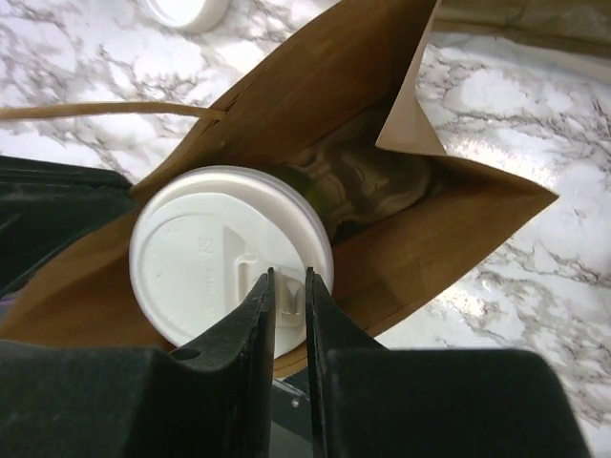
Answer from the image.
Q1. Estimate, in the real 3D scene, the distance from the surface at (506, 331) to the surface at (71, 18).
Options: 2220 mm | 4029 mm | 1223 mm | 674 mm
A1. 674 mm

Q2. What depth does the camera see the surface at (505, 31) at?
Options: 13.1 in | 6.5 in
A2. 13.1 in

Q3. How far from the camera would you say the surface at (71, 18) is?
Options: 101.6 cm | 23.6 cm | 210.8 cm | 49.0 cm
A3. 49.0 cm

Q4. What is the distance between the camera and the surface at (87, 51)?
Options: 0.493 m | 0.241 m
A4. 0.493 m

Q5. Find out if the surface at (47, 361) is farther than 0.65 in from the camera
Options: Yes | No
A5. Yes

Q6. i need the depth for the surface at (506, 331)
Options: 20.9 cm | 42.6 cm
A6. 42.6 cm

